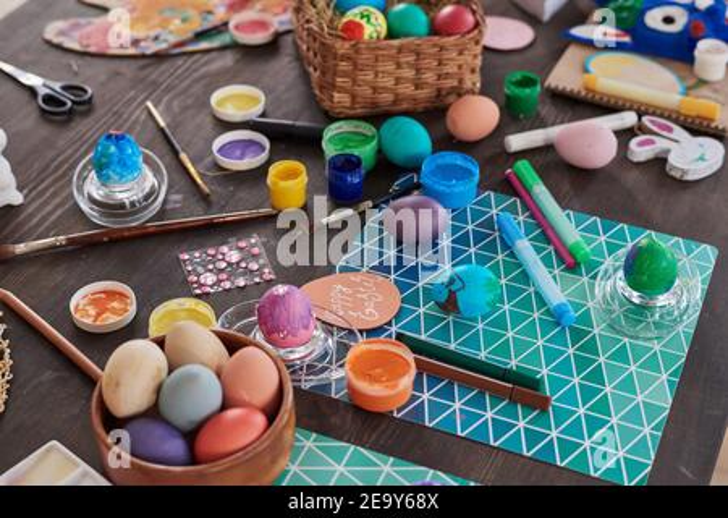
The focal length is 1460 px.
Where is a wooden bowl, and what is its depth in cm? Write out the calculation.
Position in the image: (217, 471)
Edges: (102, 460), (295, 426)
Span in the image = √((295 − 102)² + (460 − 426)²) = 196 px
Physical span ≈ 13.9 cm
Depth = focal length × physical span / span in the image = 1460 × 13.9 / 196 = 103.5 cm
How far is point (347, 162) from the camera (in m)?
1.326
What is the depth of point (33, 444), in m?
1.112
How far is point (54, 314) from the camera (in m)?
1.212
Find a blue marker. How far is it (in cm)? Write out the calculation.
Position in the image: (536, 269)
Edges: (499, 214), (570, 324)
Span in the image = √((570 − 499)² + (324 − 214)²) = 131 px
Physical span ≈ 11.2 cm
Depth = focal length × physical span / span in the image = 1460 × 11.2 / 131 = 124.8 cm
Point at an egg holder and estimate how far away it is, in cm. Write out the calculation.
Position in the image: (304, 355)
Edges: (220, 318), (345, 355)
Span in the image = √((345 − 220)² + (355 − 318)²) = 130 px
Physical span ≈ 10.6 cm
Depth = focal length × physical span / span in the image = 1460 × 10.6 / 130 = 119.0 cm
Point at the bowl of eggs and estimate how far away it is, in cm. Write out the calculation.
Position in the image: (194, 410)
Edges: (91, 411), (293, 410)
Span in the image = √((293 − 91)² + (411 − 410)²) = 202 px
Physical span ≈ 14.5 cm
Depth = focal length × physical span / span in the image = 1460 × 14.5 / 202 = 104.8 cm
